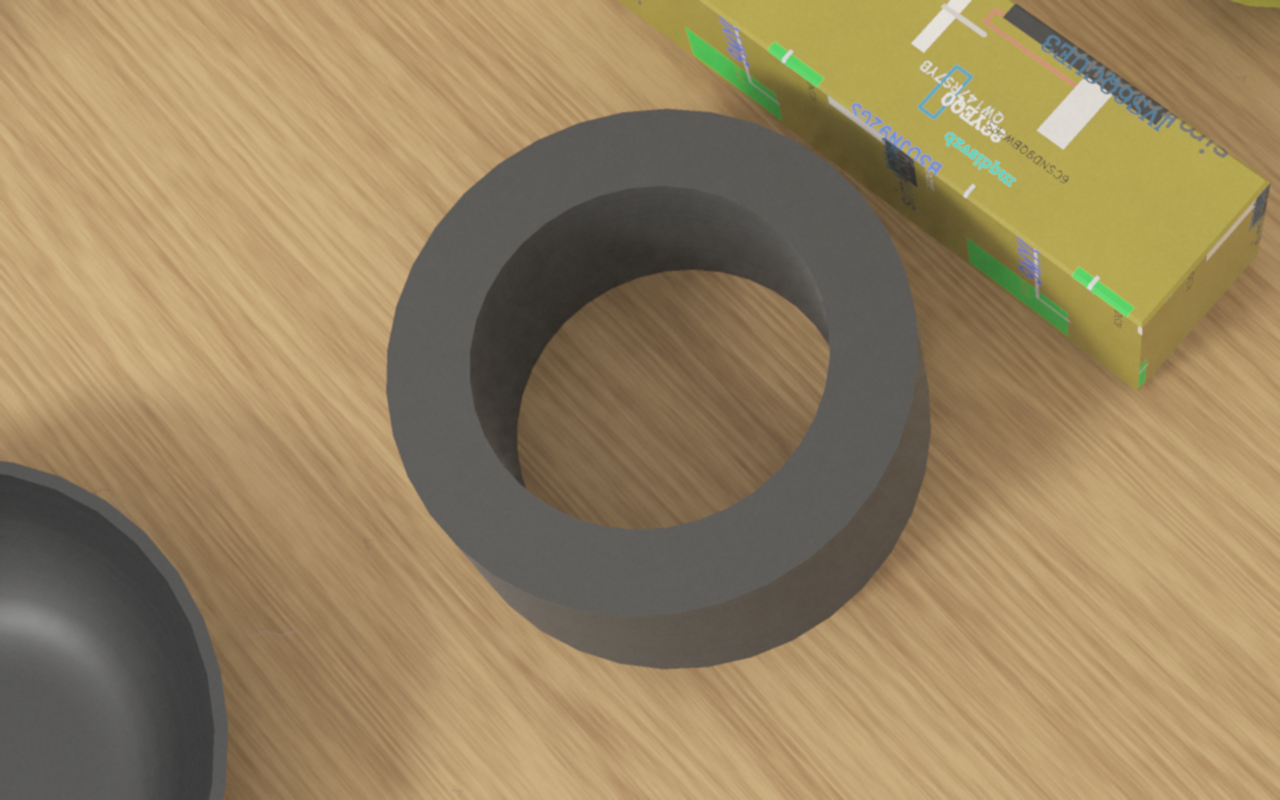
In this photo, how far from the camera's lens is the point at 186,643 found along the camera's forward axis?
53.7cm

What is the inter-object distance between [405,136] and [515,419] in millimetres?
80

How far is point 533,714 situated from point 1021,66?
6.92 inches

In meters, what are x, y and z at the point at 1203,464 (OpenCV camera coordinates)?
(0.122, 0.014, 0.541)

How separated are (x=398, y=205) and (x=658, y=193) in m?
0.085

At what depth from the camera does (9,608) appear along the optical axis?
0.568 m

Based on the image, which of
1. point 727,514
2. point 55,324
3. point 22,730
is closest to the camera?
point 727,514

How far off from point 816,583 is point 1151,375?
0.093 m

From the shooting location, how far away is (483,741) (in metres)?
0.547

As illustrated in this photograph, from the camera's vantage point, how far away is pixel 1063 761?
525mm

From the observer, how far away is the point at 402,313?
1.742ft

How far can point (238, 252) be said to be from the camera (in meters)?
0.596

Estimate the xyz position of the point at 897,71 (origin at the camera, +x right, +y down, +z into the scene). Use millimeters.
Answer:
(56, -71, 538)

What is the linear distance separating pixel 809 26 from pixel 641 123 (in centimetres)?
4.4

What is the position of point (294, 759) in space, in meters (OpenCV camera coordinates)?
(-0.077, 0.080, 0.553)

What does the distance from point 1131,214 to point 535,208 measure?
12.6 centimetres

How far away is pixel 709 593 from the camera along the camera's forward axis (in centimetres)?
50.0

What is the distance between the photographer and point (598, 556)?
50.6cm

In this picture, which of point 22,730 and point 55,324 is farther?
point 55,324

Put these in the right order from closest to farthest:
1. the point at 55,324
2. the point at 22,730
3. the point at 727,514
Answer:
1. the point at 727,514
2. the point at 22,730
3. the point at 55,324

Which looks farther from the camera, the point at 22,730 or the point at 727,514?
the point at 22,730

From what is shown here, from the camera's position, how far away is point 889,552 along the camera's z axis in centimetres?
54.4
